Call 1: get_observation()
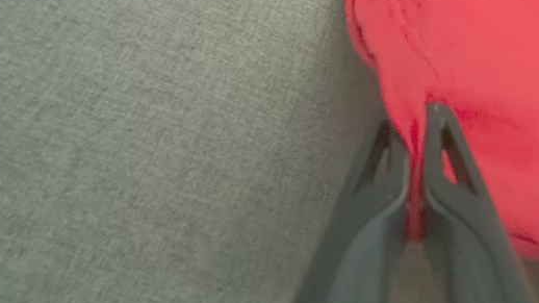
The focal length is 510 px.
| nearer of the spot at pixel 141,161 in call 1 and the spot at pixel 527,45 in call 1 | the spot at pixel 141,161 in call 1 |
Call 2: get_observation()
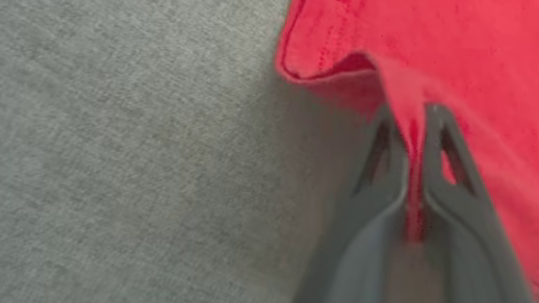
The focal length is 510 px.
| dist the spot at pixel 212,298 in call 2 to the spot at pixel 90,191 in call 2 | 1.8 inches |
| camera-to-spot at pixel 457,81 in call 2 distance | 7.8 inches |
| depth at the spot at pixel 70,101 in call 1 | 6.3 inches |
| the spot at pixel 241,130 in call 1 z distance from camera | 6.7 inches |
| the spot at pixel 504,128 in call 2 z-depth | 7.9 inches |
